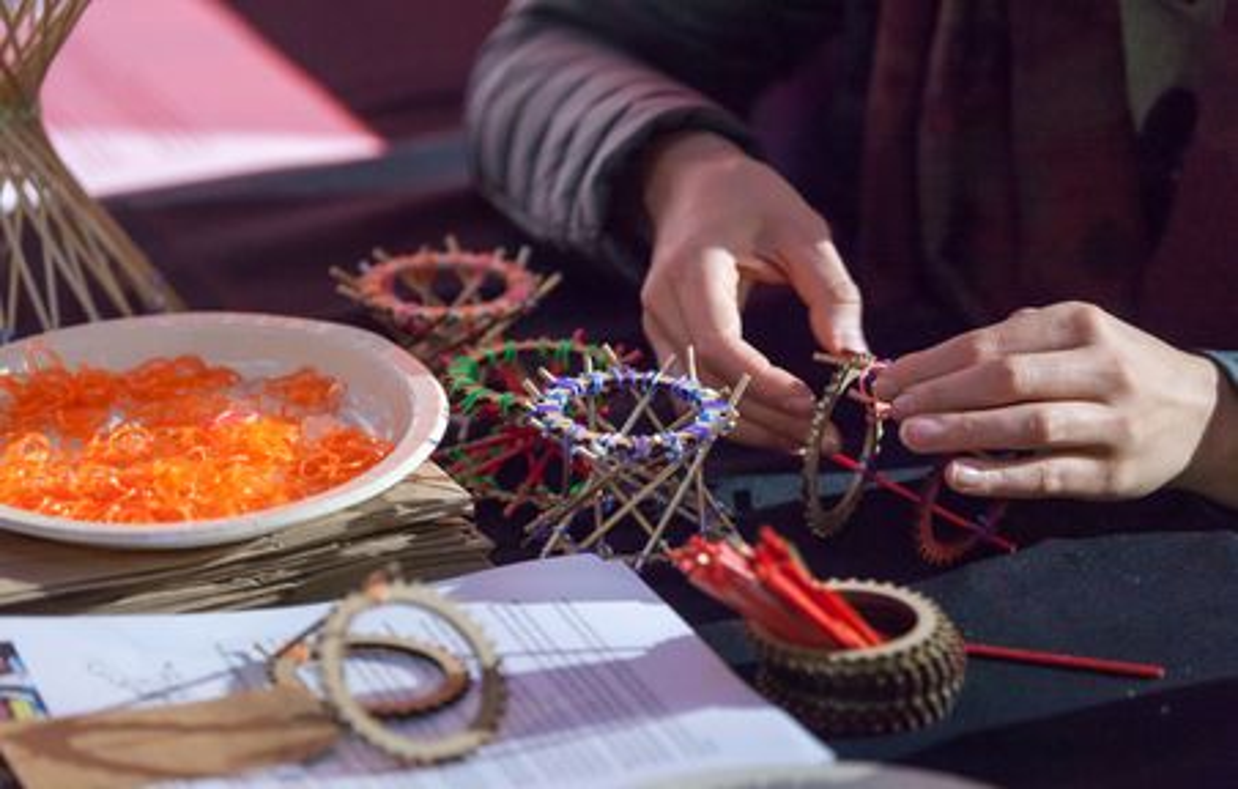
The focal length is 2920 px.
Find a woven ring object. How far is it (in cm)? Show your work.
Pixel: (639, 384)
Opposite edges: (535, 409), (735, 417)
Size in pixels = √((735 - 535)² + (417 - 409)²) = 200 px
Real size ≈ 8.5 cm
Depth = focal length × real size / size in pixels = 2920 × 8.5 / 200 = 124.1 cm
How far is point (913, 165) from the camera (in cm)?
165.8
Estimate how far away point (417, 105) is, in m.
1.95
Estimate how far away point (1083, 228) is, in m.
1.57
